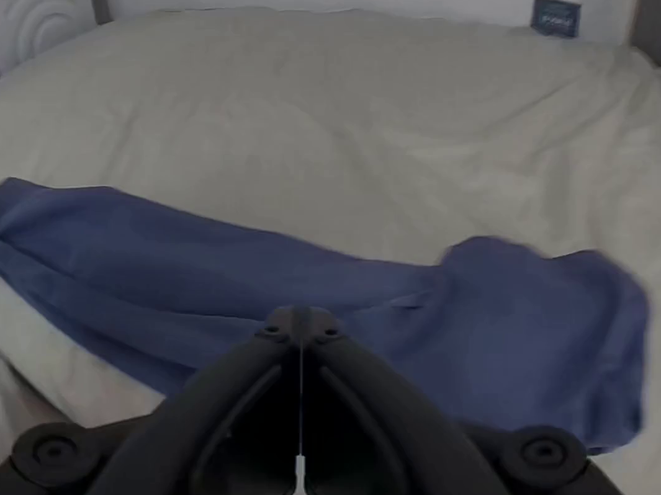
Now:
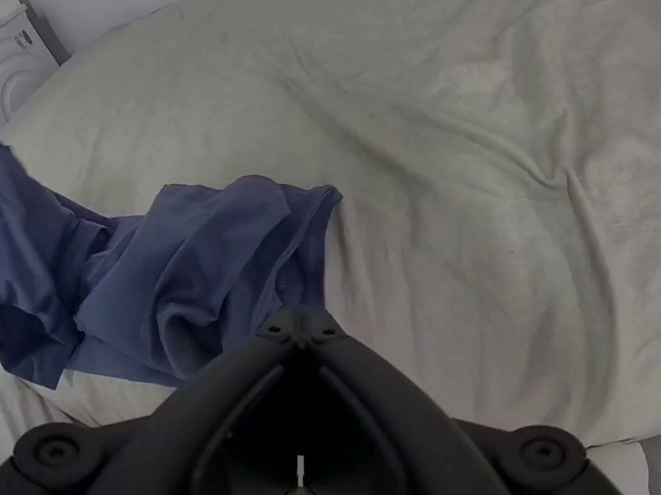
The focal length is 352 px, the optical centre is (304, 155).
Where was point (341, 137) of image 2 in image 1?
[383, 203]
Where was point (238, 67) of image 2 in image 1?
[291, 100]
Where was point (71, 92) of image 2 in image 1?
[108, 57]
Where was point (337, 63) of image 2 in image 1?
[389, 131]
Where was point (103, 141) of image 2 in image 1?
[137, 120]
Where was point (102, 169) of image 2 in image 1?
[131, 149]
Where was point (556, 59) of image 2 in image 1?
[580, 189]
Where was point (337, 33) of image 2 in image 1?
[393, 101]
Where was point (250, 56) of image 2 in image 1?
[304, 93]
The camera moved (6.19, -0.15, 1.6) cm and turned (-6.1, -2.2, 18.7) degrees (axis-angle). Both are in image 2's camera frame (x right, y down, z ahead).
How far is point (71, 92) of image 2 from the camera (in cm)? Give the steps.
In image 1: (108, 57)
Lens distortion: too large to triangulate
Estimated depth ≈ 79.8 cm
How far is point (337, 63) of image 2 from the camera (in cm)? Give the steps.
In image 1: (389, 131)
Lens distortion: small
With the camera's turn undone = (389, 131) rotated by (6.1, 2.2, -18.7) degrees = (386, 64)
Disparity in x = 386 − 337 = 49 px
Pixels from centre = 386 − 304 = 82 px
Depth = (focal length × move right − pixels from centre × move ahead) / disparity = (352 × 6.19 − 82 × 1.6) / 49 = (2178.88 − 131.2) / 49 = 2047.68 / 49 = 41.8 cm
